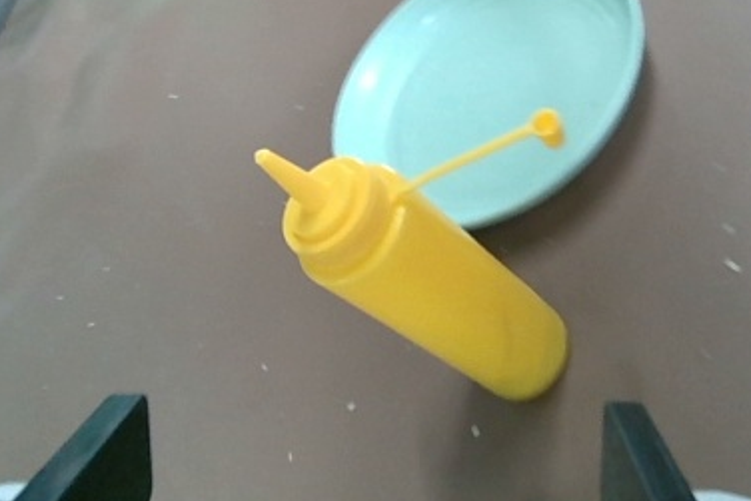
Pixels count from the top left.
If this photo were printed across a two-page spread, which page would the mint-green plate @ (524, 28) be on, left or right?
Right
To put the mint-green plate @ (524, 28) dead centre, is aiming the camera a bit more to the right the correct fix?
Yes
